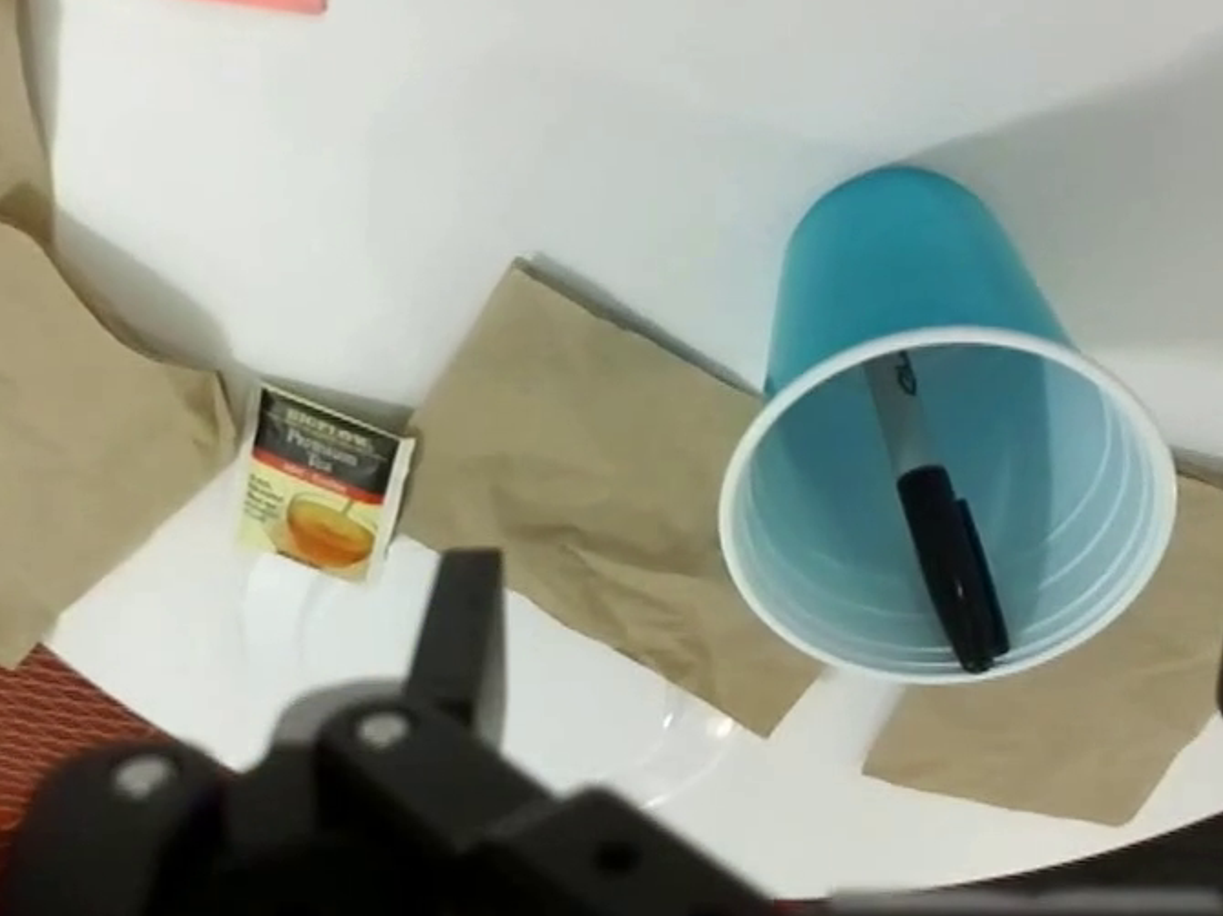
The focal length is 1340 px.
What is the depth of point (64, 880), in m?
0.10
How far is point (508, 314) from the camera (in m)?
0.40
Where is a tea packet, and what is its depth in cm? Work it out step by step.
Location: (327, 458)
Edges: (249, 462), (395, 512)
Size in the image = sqrt((395 - 249)^2 + (512 - 462)^2) = 154 px
Actual size ≈ 4.9 cm
Distance = focal length * actual size / size in the image = 1340 * 4.9 / 154 = 42.6 cm
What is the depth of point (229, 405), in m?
0.42
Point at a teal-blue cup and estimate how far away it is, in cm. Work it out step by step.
Location: (902, 280)
Edges: (740, 589), (1065, 332)
Size in the image = sqrt((1065 - 740)^2 + (589 - 332)^2) = 414 px
Actual size ≈ 9.0 cm
Distance = focal length * actual size / size in the image = 1340 * 9.0 / 414 = 29.1 cm
